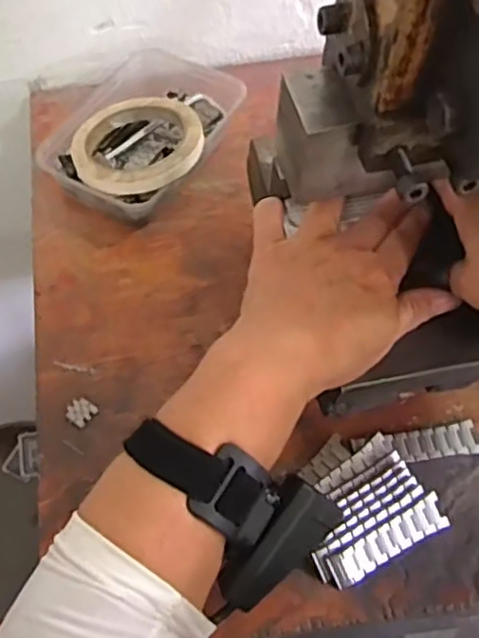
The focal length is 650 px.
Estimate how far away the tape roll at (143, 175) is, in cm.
51.6
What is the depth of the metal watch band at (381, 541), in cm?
38.8
